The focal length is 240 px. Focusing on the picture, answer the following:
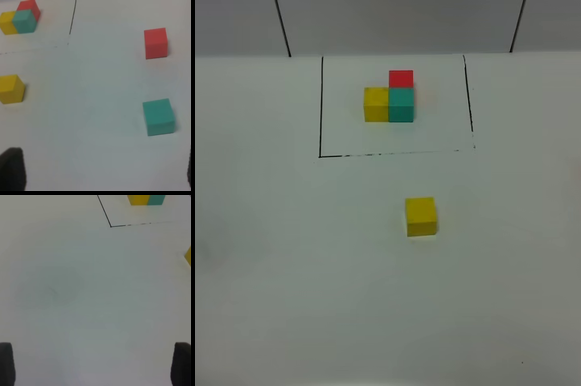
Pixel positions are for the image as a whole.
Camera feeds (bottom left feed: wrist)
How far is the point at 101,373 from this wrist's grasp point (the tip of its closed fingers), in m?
0.227

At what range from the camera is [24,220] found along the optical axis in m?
0.497

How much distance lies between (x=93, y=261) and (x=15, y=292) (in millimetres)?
152

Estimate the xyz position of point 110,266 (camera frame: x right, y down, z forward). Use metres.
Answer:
(0.028, -0.044, 0.450)

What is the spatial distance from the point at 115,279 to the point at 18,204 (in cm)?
27.7

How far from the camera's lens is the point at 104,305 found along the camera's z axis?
0.399 metres

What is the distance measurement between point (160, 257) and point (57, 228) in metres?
0.215

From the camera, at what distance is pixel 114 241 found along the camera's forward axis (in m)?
0.491

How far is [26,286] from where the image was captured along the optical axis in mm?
403

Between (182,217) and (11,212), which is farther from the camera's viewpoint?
(182,217)

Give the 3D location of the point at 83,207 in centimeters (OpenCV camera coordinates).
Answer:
(-2.7, -18.6, 54.4)

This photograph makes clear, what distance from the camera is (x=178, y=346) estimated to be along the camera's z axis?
112mm

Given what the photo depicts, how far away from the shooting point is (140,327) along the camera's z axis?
0.384 metres

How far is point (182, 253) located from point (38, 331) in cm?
32.0

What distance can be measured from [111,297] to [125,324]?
0.172 feet

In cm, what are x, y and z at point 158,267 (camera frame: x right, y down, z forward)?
(11.9, -4.2, 46.2)

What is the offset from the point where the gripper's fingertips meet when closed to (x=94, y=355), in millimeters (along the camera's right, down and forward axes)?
(-1, 63, 224)

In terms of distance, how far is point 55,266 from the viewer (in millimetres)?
435

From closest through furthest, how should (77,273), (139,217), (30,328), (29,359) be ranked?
(29,359), (30,328), (77,273), (139,217)

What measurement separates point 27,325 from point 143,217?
35.0 centimetres

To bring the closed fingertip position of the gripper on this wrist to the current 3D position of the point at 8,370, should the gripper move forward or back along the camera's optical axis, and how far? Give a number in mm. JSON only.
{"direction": "back", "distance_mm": 30}

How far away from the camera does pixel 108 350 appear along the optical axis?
355 millimetres

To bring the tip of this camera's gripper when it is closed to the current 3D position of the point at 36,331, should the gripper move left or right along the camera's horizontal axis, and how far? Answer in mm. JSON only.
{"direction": "left", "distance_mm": 88}

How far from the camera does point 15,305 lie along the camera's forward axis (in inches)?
14.92

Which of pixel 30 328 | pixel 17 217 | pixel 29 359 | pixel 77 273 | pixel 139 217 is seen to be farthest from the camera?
pixel 139 217

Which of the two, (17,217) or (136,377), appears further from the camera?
(17,217)

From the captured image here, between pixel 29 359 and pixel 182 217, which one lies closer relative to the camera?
pixel 29 359
